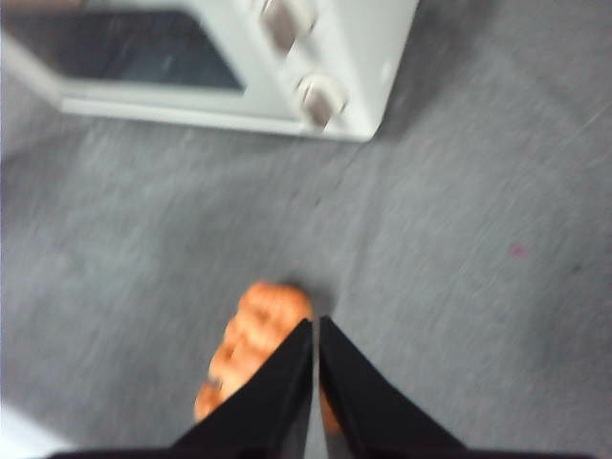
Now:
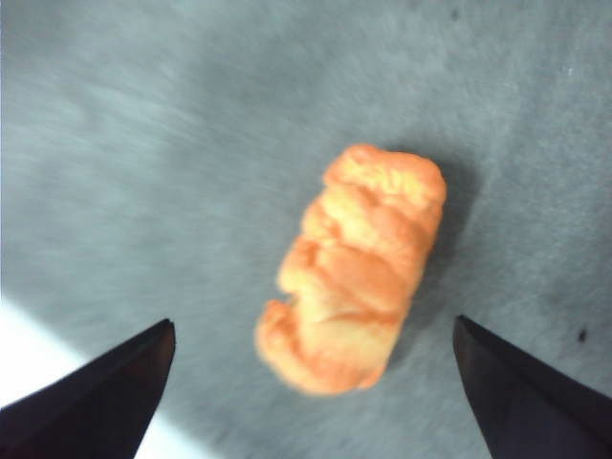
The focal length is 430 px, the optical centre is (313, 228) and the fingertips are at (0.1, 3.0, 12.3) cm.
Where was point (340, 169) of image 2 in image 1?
[248, 297]
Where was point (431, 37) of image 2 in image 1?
[305, 215]
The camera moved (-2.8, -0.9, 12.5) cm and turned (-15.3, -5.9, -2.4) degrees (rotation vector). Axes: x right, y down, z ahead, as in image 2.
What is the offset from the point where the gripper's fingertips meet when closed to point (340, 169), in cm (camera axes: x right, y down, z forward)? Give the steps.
Match in image 1: (248, 297)
Lens distortion: small
Corrected for the turn = (248, 297) rotated by (15.3, 5.9, 2.4) degrees = (293, 179)
Disparity in x = 293 − 340 = -47 px
Pixels from centre = 293 − 313 = -20 px
Depth = (focal length × move right − pixels from centre × move ahead) / disparity = (430 × (-2.8) − (-20) × 12.5) / (-47) = (-1204 − (-250)) / (-47) = -954 / (-47) = 20.3 cm
Right of the camera = (x − centre x) × depth / focal length = (340 − 313) × 20.3 / 430 = 1.3 cm
Down from the camera = (y − centre y) × depth / focal length = (169 − 228) × 20.3 / 430 = -2.8 cm
From the fingertips = (right, down, depth) − fingertips = (1.3, -2.8, 20.3) − (0.1, 3.0, 12.3) = (1.2, -5.8, 8.0) cm
If I closed now, would that point be between the fingertips? no
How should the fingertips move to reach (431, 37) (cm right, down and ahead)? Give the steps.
Match in image 1: (305, 215)
Lens distortion: small
Corrected for the turn = (305, 215) rotated by (15.3, 5.9, 2.4) degrees = (353, 97)
Disparity in x = 353 − 431 = -78 px
Pixels from centre = 353 − 313 = 40 px
Depth = (focal length × move right − pixels from centre × move ahead) / disparity = (430 × (-2.8) − 40 × 12.5) / (-78) = (-1204 − 500) / (-78) = -1704 / (-78) = 21.8 cm
Right of the camera = (x − centre x) × depth / focal length = (431 − 313) × 21.8 / 430 = 6.0 cm
Down from the camera = (y − centre y) × depth / focal length = (37 − 228) × 21.8 / 430 = -9.7 cm
From the fingertips = (right, down, depth) − fingertips = (6.0, -9.7, 21.8) − (0.1, 3.0, 12.3) = (5.9, -12.7, 9.5) cm
If I closed now, would that point be between the fingertips? no
